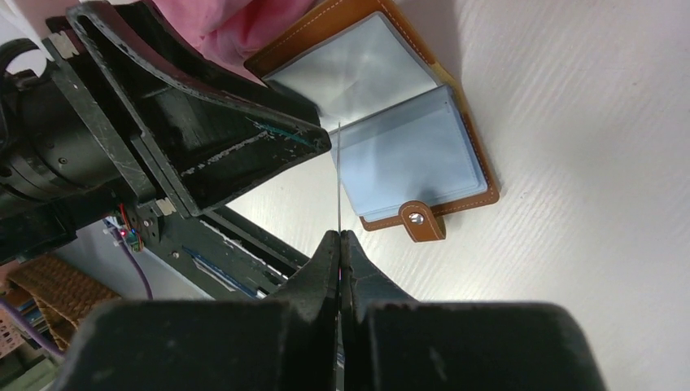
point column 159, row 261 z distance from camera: 19 inches.
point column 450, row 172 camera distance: 9 inches.
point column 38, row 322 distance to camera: 26 inches.
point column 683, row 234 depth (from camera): 7 inches.
